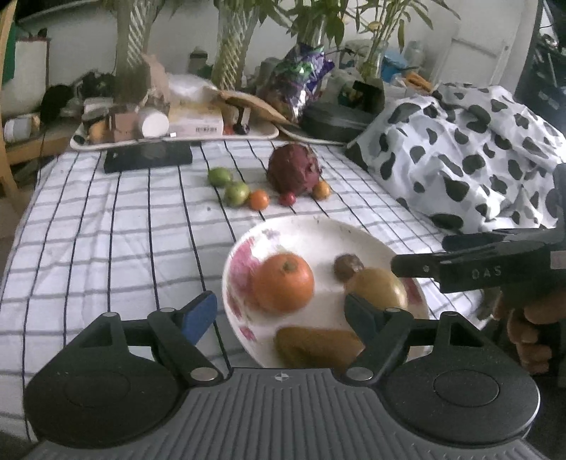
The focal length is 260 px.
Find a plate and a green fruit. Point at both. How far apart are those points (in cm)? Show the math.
Plate: pixel (317, 238), depth ≈ 29.6 cm
Green fruit: pixel (219, 176), depth ≈ 34.5 cm
Offset in the image plane ≈ 15.1 cm
Depth offset = 34.5 - 29.6 = 4.9 cm
Straight-line distance = sqrt(offset in the image plane^2 + depth offset^2) = sqrt(15.1^2 + 4.9^2) = 15.9 cm
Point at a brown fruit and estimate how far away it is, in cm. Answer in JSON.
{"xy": [378, 286], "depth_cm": 20.9}
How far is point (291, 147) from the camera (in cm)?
34.3
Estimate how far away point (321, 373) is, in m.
0.061
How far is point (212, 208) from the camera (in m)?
0.319
